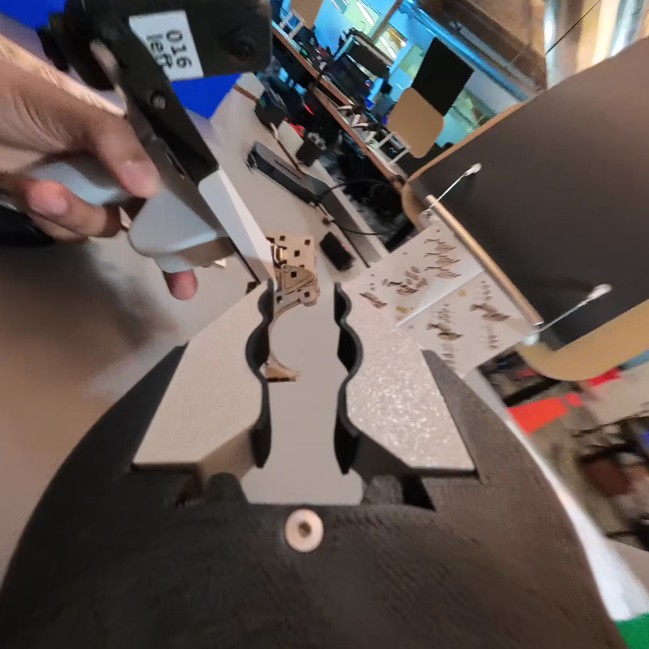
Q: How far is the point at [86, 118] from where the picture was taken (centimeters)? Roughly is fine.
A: 13cm
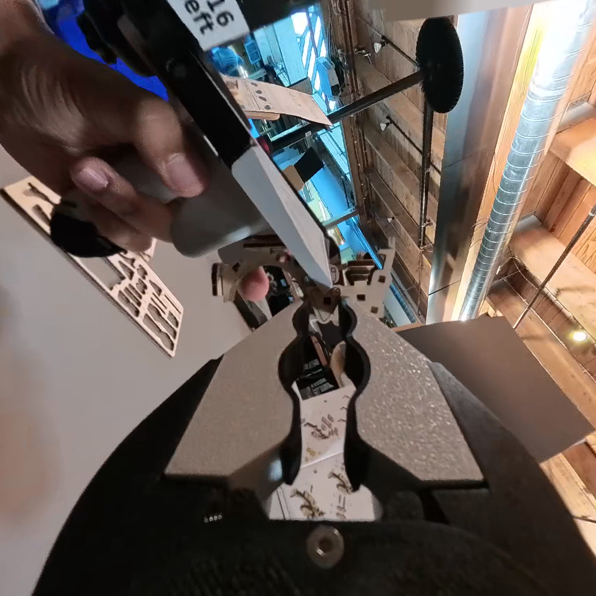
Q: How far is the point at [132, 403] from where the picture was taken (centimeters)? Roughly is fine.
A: 23cm
